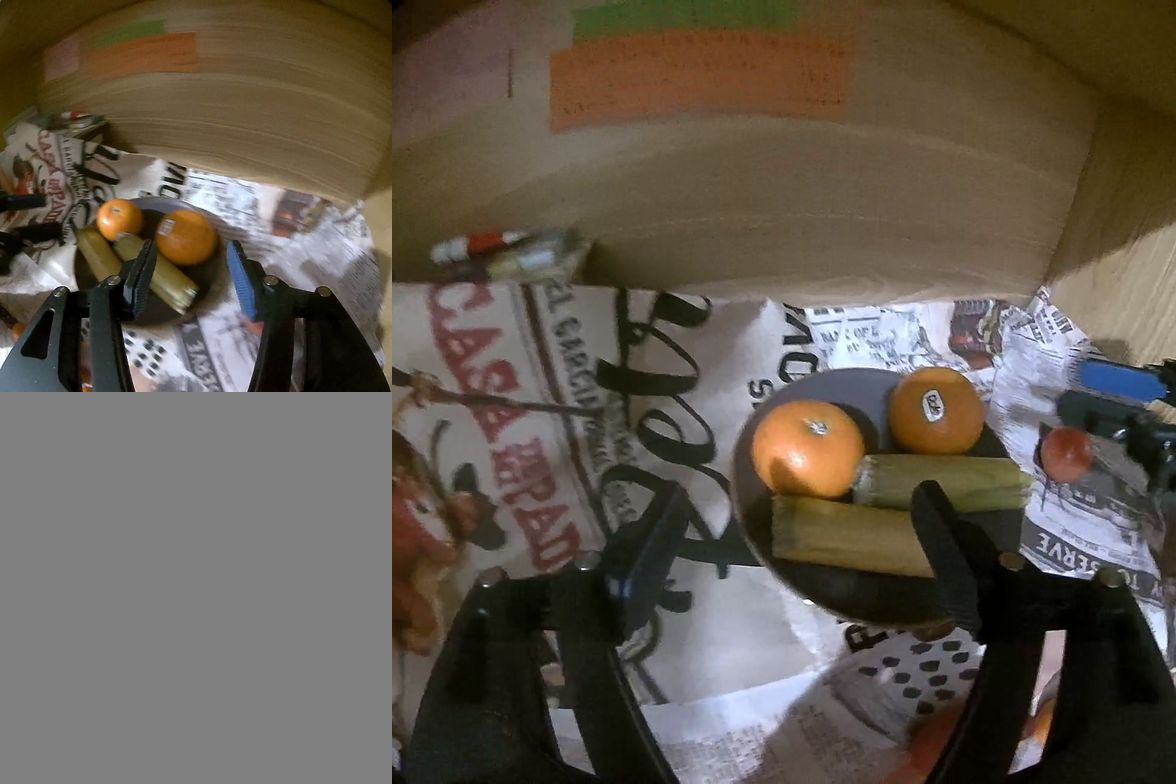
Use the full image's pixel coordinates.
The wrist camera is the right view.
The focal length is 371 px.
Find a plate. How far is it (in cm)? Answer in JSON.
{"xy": [861, 598], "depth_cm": 16.6}
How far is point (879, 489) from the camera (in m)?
0.194
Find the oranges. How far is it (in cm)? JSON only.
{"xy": [807, 450], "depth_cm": 19.2}
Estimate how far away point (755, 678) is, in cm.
14.1
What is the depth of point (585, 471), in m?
0.202
